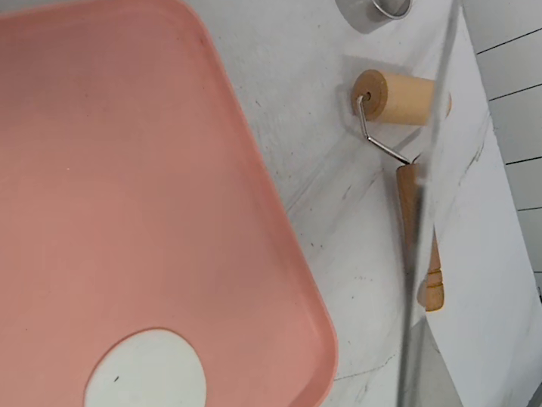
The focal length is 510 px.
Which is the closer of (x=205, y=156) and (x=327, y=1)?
(x=205, y=156)

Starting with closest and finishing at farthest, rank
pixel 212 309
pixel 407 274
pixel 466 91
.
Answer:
pixel 212 309 < pixel 407 274 < pixel 466 91

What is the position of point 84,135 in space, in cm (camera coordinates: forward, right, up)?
(28.0, -10.0, 3.5)

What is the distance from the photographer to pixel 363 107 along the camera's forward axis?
1.359ft

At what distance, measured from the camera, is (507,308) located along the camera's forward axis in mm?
583

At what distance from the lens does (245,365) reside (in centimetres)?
33.1

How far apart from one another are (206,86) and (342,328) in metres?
0.197

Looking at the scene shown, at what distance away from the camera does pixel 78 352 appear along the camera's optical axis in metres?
0.269

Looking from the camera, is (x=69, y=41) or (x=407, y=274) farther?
(x=407, y=274)

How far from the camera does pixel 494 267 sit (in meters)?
0.575

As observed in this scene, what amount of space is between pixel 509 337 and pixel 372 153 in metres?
0.296

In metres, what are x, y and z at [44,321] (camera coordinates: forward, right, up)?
(0.260, -0.109, -0.052)

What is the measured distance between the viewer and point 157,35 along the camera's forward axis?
12.28 inches

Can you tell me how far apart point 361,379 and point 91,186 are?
0.807 feet

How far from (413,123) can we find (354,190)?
0.298ft

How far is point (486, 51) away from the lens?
603 mm

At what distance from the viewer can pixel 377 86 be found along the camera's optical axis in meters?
0.401

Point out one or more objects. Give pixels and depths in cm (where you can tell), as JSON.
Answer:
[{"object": "blade", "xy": [416, 265]}, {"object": "wooden roller", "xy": [399, 98], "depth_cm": 40.8}]
